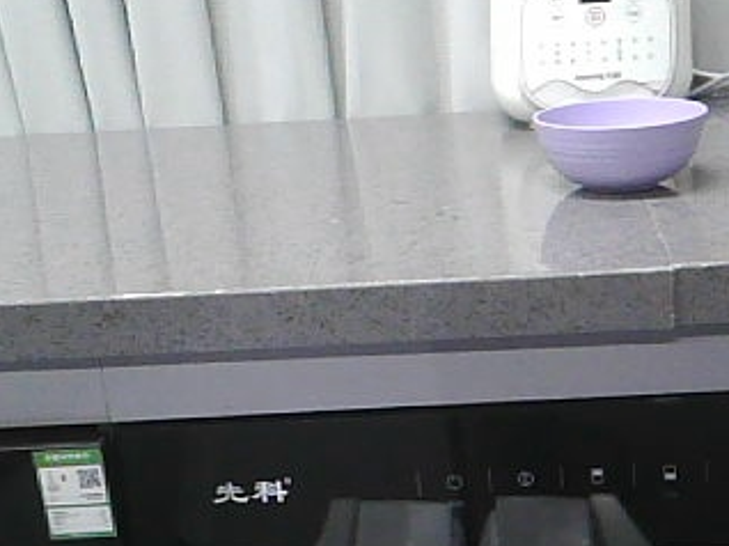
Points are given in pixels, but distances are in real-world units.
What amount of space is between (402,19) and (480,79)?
112mm

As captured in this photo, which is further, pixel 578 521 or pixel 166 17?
pixel 166 17

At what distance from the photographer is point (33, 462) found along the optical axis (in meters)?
0.77

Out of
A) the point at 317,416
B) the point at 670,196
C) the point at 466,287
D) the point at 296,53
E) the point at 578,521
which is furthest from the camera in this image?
the point at 296,53

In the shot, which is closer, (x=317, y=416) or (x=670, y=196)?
(x=317, y=416)

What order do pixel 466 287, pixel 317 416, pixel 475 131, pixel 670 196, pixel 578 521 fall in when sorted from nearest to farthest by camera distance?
pixel 578 521, pixel 466 287, pixel 317 416, pixel 670 196, pixel 475 131

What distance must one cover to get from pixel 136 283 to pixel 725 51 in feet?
2.60

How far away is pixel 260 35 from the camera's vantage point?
4.375 ft

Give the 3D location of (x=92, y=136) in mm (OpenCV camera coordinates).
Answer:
(-310, -157, 1343)

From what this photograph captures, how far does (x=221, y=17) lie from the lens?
1.35m

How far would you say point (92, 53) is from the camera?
1350 millimetres

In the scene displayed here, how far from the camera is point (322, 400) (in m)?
0.74

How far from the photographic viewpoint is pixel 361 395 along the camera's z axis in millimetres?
739

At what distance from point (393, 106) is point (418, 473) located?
0.66m

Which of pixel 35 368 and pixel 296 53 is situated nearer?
pixel 35 368

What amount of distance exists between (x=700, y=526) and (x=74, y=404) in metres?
0.42

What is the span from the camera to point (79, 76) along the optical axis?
137.4 centimetres

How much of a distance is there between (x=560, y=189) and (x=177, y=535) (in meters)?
0.39

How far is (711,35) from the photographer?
1.26 metres

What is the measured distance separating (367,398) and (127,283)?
0.17 metres

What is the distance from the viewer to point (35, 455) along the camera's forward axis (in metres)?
0.77

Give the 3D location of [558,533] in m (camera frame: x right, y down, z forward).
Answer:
(0.018, 0.025, 0.106)

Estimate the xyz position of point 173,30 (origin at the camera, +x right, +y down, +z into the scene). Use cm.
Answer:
(-21.8, -27.8, 133.3)
